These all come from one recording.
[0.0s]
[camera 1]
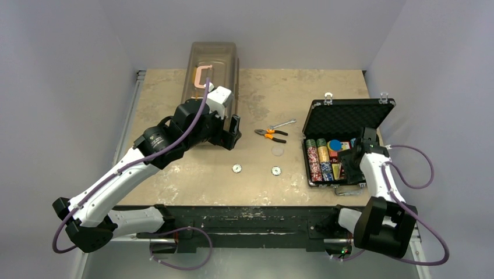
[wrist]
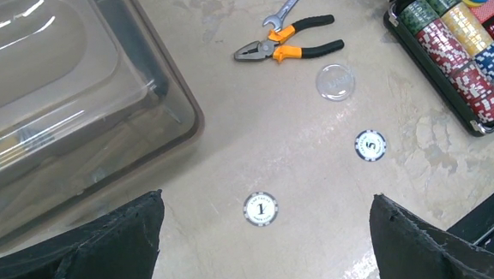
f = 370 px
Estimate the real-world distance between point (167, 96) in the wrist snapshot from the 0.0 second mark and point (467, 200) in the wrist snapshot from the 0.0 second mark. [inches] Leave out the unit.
15.6

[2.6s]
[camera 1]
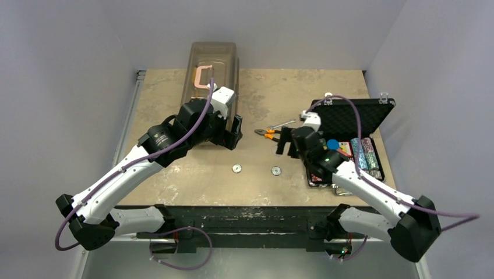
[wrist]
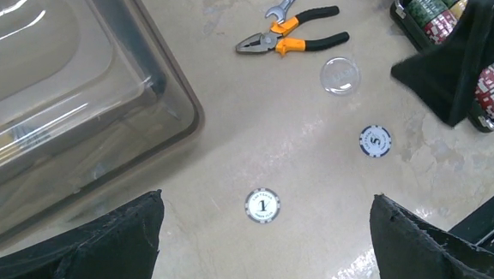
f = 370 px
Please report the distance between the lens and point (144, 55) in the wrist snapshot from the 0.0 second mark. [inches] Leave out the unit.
10.1

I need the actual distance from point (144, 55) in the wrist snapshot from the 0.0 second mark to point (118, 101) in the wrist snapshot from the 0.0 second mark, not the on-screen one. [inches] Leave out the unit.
1.4

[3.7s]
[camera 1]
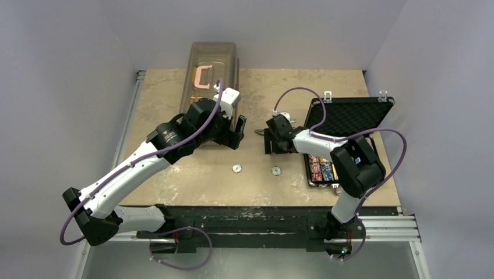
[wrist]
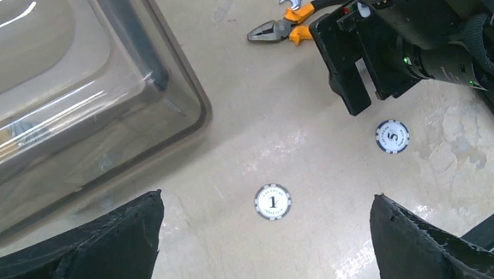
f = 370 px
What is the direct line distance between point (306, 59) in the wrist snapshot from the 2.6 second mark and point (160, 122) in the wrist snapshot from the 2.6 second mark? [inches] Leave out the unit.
9.4

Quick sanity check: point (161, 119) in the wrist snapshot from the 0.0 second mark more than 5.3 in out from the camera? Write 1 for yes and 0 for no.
1

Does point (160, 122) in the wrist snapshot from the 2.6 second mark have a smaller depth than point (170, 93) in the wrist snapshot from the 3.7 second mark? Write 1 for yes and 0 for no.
0

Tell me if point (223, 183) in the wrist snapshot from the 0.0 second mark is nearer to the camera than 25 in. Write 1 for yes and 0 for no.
1

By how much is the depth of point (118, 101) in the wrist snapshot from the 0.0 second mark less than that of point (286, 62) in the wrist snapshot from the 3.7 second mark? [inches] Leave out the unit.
7.2

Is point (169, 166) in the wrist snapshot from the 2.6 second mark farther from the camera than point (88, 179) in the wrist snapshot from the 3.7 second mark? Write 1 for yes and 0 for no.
1

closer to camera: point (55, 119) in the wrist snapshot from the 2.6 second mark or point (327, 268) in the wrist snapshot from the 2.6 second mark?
point (55, 119) in the wrist snapshot from the 2.6 second mark

